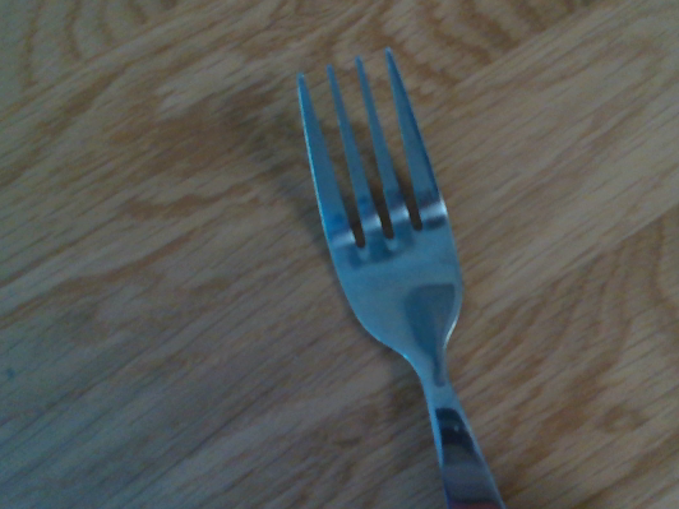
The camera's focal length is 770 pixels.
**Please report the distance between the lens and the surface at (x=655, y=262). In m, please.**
0.173 m

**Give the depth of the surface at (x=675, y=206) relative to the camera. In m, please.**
0.175 m

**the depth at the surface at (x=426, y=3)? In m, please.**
0.183 m

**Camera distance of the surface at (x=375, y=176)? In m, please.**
0.176 m

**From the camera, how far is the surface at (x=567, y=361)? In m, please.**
0.170 m

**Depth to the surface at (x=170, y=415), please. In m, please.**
0.170 m

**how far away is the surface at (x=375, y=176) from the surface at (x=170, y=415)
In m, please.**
0.069 m

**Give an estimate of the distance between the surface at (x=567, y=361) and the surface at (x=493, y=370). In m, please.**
0.016 m

